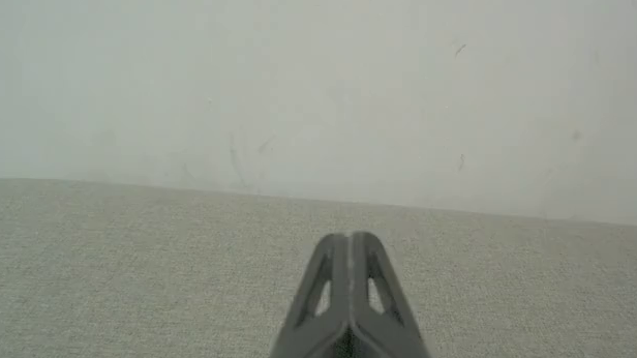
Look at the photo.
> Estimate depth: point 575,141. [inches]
22.1 in
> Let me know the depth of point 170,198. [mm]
463 mm
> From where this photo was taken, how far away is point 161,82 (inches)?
22.3 in
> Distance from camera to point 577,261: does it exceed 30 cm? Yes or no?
yes
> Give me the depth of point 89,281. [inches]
13.5 in
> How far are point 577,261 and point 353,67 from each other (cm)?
29.3 cm
